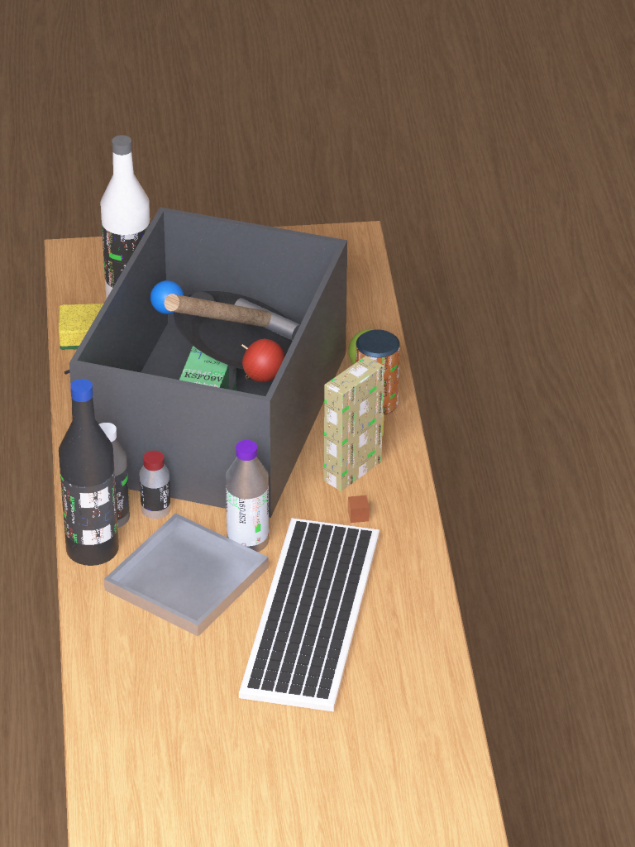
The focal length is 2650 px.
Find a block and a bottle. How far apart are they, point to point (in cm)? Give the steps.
Block: pixel (358, 509), depth: about 384.6 cm
Bottle: pixel (247, 498), depth: about 374.2 cm
Offset across the image: about 15.9 cm
Depth offset = 384.6 - 374.2 = 10.4 cm
Straight-line distance = sqrt(offset across the image^2 + depth offset^2) = sqrt(15.9^2 + 10.4^2) = 19.0 cm
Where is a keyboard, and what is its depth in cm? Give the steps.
Position in the image: (310, 615)
Edges: (266, 602), (354, 625)
Size in pixels = sqrt((354 - 266)^2 + (625 - 602)^2) = 91 px
Actual size: about 13.0 cm
Depth = focal length * actual size / size in pixels = 2650 * 13.0 / 91 = 378.6 cm
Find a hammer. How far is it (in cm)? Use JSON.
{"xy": [233, 313], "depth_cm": 392.7}
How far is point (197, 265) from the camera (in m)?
4.125
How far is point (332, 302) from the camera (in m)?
4.003
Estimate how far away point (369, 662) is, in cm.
364.4
